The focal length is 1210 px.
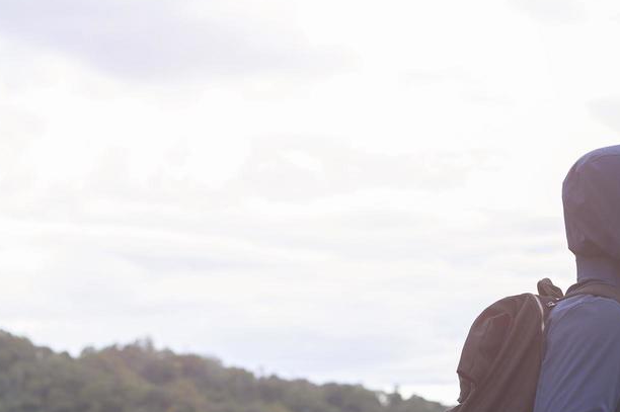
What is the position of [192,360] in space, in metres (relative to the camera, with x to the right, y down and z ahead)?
(-6.10, 8.13, 63.44)

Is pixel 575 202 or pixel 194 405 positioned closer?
pixel 575 202

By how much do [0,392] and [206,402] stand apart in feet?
29.9

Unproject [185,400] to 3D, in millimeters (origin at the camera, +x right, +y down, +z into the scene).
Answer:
(-5616, 8848, 55045)

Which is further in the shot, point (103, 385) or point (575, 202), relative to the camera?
point (103, 385)

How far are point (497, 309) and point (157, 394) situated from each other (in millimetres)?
53776

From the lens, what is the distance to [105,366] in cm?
5909

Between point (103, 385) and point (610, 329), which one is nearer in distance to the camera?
point (610, 329)

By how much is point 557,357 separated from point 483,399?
21 centimetres

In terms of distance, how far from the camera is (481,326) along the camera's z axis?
2.93m

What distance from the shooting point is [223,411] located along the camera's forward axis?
53839 mm

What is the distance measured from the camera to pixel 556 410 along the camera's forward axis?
8.78ft

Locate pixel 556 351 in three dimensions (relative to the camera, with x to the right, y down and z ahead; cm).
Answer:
(58, 34, 282)

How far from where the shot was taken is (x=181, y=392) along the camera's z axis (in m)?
56.5

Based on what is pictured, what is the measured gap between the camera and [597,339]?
9.17 ft

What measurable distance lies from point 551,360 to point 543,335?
13 centimetres

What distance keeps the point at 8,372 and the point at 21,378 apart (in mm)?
1239

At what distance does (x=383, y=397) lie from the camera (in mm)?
56804

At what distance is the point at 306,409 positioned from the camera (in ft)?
186

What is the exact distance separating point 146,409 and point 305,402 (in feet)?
28.6

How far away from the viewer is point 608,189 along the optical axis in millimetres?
3113
